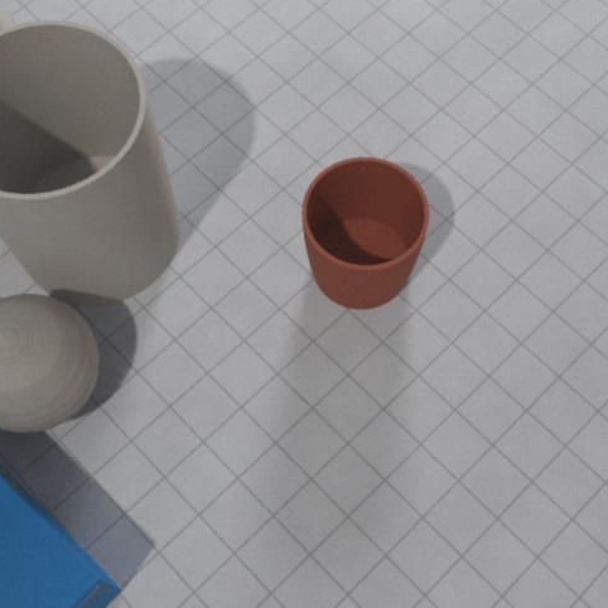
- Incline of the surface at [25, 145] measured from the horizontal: 89°
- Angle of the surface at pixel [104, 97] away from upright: 1°
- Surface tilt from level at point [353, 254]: 0°
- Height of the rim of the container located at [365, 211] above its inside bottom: 5 cm
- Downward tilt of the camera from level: 67°
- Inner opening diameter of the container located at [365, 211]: 5 cm
